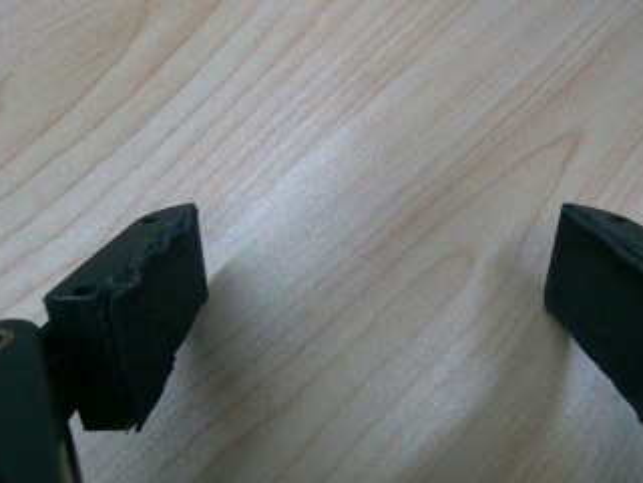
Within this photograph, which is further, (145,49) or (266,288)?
(145,49)

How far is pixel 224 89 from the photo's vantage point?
0.419 ft

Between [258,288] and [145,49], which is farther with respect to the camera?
[145,49]

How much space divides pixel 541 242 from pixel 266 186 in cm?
7.0

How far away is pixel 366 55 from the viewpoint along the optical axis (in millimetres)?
131

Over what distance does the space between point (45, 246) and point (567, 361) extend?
125 millimetres

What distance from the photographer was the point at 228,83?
12.9cm

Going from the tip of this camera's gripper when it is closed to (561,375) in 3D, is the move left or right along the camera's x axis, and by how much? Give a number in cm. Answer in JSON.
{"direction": "right", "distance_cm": 3.6}

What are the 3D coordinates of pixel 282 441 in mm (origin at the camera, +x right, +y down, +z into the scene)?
(-8, 41, 89)

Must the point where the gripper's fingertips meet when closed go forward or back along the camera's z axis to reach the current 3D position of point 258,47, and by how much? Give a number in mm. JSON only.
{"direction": "forward", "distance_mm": 23}

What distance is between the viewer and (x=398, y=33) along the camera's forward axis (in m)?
0.134

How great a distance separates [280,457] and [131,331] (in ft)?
0.140

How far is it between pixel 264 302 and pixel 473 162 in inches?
2.58

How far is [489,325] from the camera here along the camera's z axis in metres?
0.096

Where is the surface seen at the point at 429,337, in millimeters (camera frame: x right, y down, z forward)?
(24, 21, 96)

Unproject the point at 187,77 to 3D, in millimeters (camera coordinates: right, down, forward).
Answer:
(-39, -48, 130)

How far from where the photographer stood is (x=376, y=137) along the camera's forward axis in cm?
11.9

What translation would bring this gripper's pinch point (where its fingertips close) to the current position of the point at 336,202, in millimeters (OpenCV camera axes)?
(-12, -12, 0)

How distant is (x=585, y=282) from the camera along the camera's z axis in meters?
0.074

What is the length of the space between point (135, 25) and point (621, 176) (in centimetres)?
15.0

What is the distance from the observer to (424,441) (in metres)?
0.088

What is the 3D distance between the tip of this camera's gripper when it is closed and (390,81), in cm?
5.1

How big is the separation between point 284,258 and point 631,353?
0.234 feet

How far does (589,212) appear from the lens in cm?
7.7

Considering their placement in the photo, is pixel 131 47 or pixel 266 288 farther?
pixel 131 47
